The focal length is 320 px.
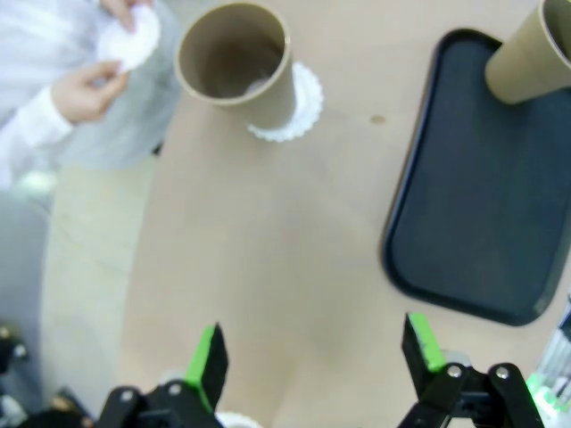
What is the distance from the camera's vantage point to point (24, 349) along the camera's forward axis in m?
1.411

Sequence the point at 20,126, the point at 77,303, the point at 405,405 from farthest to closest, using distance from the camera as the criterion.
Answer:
1. the point at 77,303
2. the point at 405,405
3. the point at 20,126

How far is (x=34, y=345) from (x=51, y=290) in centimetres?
47.8

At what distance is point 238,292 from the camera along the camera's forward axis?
0.384 metres

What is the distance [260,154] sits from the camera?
369mm

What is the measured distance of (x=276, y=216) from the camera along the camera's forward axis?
1.221 feet

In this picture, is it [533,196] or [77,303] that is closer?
[533,196]

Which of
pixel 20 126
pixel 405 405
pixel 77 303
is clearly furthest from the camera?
pixel 77 303

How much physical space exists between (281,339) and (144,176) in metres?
1.128

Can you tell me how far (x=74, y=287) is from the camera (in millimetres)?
1368

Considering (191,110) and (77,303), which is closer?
(191,110)

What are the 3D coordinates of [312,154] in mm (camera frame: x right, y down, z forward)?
(31, -73, 362)

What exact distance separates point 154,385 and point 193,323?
135 mm

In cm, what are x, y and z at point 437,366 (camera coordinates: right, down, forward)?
(5.2, 5.1, 9.6)

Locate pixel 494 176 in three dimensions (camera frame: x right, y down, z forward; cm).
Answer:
(25.1, -5.1, 33.4)

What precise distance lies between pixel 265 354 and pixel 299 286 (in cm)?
10.1

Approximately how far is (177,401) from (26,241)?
1896mm

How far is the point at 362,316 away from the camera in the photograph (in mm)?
368

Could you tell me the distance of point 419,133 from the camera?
33.5 centimetres

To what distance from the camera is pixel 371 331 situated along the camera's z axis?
368 millimetres

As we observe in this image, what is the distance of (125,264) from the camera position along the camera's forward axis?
1.316 meters

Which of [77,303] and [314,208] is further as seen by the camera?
[77,303]

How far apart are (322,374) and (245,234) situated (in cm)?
20.1
